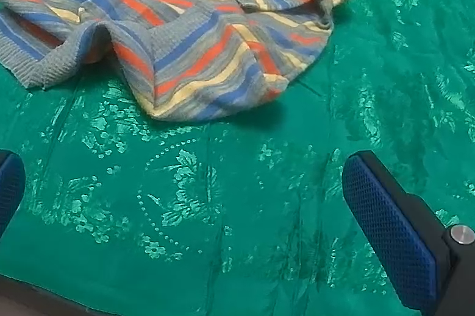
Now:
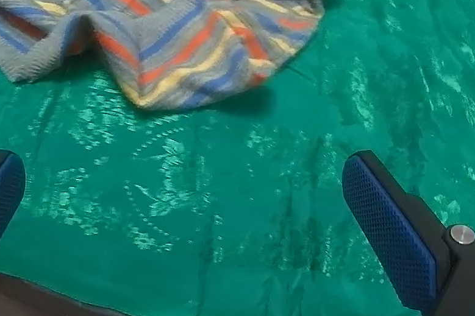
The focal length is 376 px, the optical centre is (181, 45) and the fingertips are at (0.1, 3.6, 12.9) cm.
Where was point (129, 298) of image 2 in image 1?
[137, 305]
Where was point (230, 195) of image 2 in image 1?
[240, 206]
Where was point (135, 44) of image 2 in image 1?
[150, 55]
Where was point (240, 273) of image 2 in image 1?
[247, 283]
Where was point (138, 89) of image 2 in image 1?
[152, 100]
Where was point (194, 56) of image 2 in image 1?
[207, 69]
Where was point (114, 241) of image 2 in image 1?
[124, 249]
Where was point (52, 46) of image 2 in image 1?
[66, 54]
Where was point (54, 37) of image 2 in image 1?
[69, 45]
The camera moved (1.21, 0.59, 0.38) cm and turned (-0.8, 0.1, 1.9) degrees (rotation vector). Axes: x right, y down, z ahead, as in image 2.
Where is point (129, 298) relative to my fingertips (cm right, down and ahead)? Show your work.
In image 1: (137, 305)
Lens distortion: too large to triangulate
Estimated depth ≈ 23.3 cm
Right of the camera ≈ -3.9 cm
Down from the camera ≈ 18.9 cm
From the fingertips = (right, down, depth) − fingertips = (-3.9, 18.9, 23.3) − (0.1, 3.6, 12.9) = (-4.0, 15.3, 10.4) cm
Between the fingers? no
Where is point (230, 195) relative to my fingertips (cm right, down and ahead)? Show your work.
In image 1: (240, 206)
Lens distortion: too large to triangulate
Estimated depth ≈ 26.9 cm
Right of the camera ≈ 3.7 cm
Down from the camera ≈ 11.4 cm
From the fingertips = (right, down, depth) − fingertips = (3.7, 11.4, 26.9) − (0.1, 3.6, 12.9) = (3.6, 7.8, 14.0) cm
Between the fingers? no
